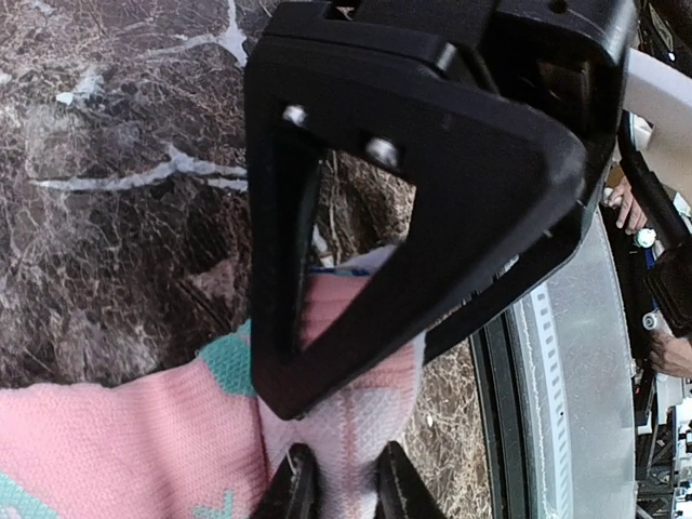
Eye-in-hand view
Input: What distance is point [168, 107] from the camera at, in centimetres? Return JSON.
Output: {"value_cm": 11.1}
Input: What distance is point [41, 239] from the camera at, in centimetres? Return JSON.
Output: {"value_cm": 7.8}
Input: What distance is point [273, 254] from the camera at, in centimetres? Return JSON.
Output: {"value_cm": 7.7}
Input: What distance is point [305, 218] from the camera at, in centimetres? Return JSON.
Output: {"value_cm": 7.9}
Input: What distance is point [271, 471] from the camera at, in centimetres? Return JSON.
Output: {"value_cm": 9.0}
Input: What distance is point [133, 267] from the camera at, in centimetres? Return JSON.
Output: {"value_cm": 9.3}
